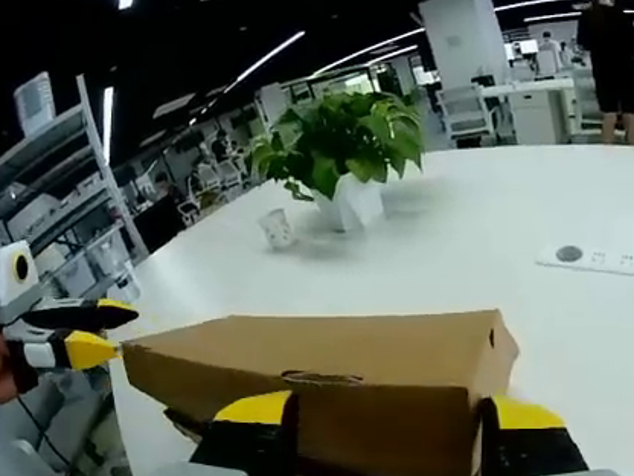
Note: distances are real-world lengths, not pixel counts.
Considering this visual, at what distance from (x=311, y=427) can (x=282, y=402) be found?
2.9cm

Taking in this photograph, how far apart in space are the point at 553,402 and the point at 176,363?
29.5 cm

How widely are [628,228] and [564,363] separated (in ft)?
0.948

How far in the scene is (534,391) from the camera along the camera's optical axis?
0.214 meters

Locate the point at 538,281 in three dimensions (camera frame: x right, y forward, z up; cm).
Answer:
(27.2, 32.9, -5.4)

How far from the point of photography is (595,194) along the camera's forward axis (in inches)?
16.94

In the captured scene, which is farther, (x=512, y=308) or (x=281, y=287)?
(x=281, y=287)

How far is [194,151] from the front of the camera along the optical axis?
5.916 metres

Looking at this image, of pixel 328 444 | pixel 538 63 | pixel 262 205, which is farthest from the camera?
pixel 538 63

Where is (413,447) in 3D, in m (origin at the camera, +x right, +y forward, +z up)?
(0.030, 0.092, -0.074)

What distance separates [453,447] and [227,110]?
22.057 feet

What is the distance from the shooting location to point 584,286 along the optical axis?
0.921 feet

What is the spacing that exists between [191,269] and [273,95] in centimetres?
570.6

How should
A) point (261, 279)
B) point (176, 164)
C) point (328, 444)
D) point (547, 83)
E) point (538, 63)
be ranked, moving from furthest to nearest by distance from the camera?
1. point (176, 164)
2. point (538, 63)
3. point (547, 83)
4. point (261, 279)
5. point (328, 444)

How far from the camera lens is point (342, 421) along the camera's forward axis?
10.7 centimetres

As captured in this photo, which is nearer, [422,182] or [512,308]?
[512,308]

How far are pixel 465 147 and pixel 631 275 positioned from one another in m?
3.004

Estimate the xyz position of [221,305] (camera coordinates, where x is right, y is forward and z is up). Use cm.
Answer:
(-19.8, 62.9, -13.4)

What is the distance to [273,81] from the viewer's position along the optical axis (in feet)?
19.148

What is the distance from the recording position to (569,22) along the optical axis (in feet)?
11.690

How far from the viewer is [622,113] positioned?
1471 mm

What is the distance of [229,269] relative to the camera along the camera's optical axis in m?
0.803

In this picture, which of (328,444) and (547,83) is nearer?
(328,444)
